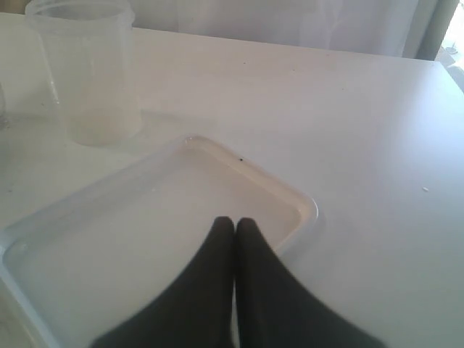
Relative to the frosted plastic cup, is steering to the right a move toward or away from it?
away from
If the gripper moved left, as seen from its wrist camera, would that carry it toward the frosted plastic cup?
yes
